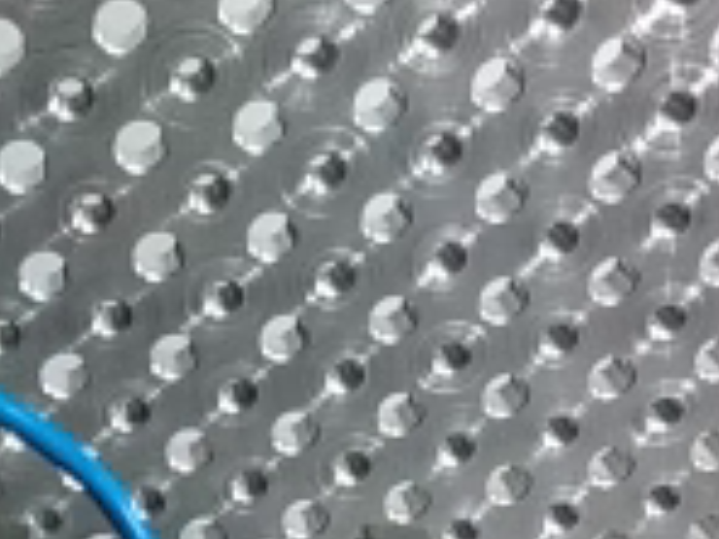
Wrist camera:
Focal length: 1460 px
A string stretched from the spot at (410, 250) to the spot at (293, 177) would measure 2.6cm.
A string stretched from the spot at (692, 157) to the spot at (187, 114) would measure 8.9cm.
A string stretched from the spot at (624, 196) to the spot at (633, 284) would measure 1.8cm.
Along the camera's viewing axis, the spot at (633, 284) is 27.5cm out.
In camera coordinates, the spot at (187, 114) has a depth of 24.4cm.
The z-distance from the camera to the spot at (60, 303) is 25.3cm.
